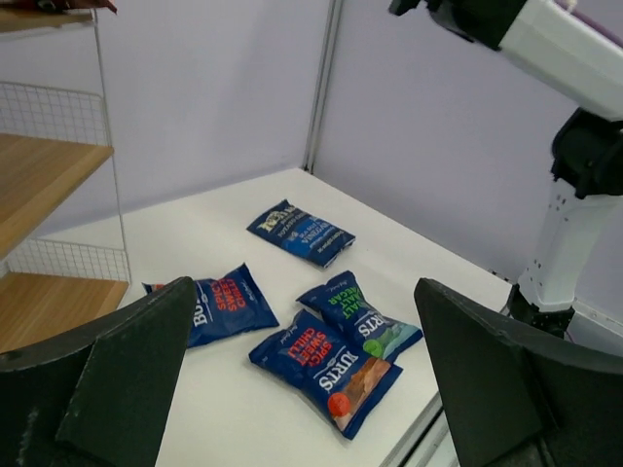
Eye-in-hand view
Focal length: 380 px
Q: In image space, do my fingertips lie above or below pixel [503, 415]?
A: above
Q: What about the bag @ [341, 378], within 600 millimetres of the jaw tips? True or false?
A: true
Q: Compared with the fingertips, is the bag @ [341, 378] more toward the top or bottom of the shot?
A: bottom
